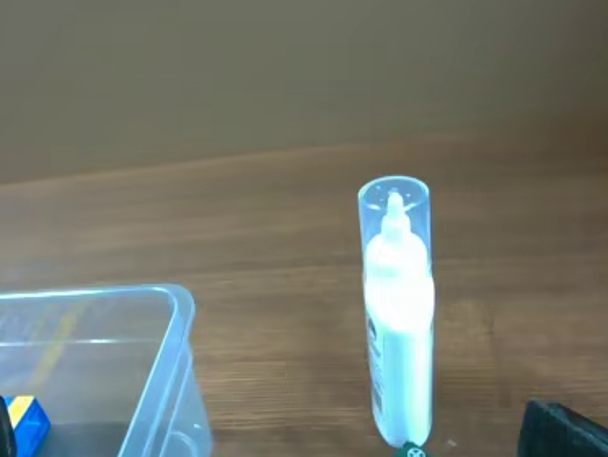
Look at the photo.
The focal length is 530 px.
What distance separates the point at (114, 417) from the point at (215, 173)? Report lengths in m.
about 0.323 m
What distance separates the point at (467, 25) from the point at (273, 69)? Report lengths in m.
about 0.200 m
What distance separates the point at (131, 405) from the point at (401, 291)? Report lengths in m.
about 0.202 m
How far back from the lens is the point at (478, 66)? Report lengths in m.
about 0.554 m
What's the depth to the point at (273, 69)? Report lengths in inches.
about 22.2 in
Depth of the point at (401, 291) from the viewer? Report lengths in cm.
about 21.7 cm
